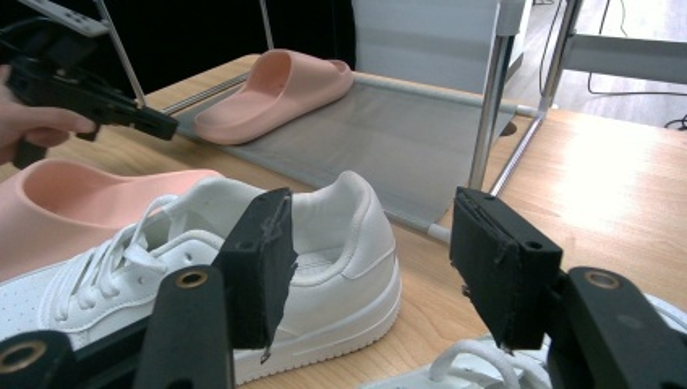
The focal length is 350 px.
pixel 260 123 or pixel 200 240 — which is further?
pixel 260 123

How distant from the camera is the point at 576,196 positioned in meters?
0.325

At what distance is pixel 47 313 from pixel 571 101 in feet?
7.049

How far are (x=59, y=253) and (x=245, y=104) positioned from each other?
0.267 m

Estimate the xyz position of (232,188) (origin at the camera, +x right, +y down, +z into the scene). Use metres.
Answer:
(-0.066, -0.003, 0.211)

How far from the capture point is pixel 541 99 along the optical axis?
1.447ft

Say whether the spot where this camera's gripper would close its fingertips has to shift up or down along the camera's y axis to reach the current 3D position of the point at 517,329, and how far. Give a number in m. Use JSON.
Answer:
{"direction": "down", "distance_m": 0.022}

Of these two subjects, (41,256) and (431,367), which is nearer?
(431,367)

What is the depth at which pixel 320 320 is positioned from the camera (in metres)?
0.194

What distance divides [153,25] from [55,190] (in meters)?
1.026

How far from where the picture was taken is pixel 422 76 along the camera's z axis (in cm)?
183.5

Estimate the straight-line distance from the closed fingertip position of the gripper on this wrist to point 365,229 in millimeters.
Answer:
76

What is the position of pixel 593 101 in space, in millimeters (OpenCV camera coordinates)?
(1272, -469, 1770)

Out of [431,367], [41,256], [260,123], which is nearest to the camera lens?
[431,367]

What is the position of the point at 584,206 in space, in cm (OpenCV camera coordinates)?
(21.7, 1.1, 31.4)

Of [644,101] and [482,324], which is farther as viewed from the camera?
[644,101]

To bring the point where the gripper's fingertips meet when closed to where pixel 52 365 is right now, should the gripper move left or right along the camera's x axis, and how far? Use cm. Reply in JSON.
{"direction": "left", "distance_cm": 5.0}

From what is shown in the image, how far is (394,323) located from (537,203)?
18.3 cm

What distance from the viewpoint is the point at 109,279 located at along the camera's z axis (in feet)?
0.605

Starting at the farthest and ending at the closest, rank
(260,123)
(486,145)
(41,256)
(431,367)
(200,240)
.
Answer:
(260,123) → (41,256) → (486,145) → (200,240) → (431,367)

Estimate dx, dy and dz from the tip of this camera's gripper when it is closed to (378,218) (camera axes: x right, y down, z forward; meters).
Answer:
(0.011, 0.007, 0.083)

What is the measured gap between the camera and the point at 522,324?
0.073 meters

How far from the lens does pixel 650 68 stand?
4.327ft

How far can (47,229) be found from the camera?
26.9 cm

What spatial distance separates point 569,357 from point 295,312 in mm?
144

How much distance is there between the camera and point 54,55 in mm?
322

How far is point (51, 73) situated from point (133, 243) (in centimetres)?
24.6
